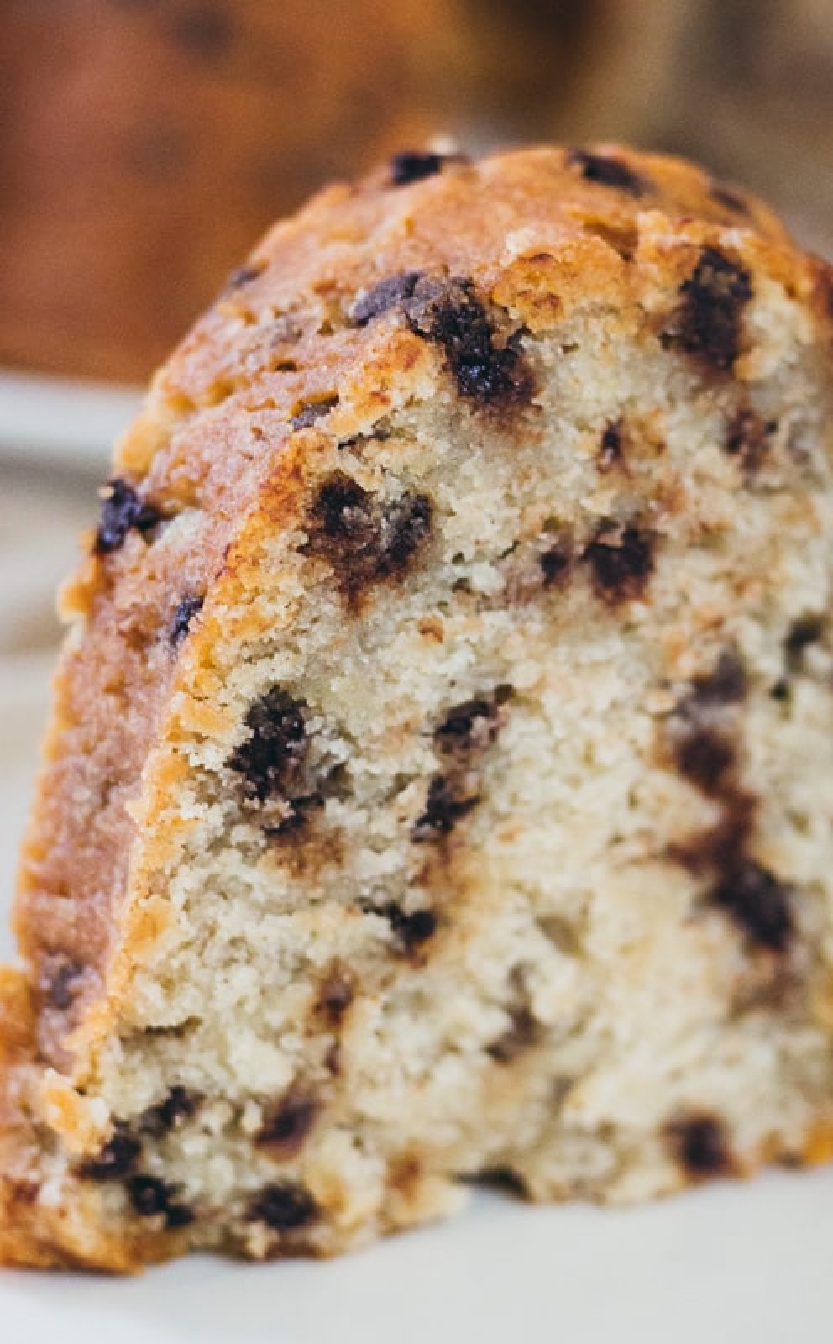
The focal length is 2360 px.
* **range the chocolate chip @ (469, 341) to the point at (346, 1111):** 6 centimeters
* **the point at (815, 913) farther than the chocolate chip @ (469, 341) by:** 3 centimeters
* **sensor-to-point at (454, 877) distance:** 18 centimeters
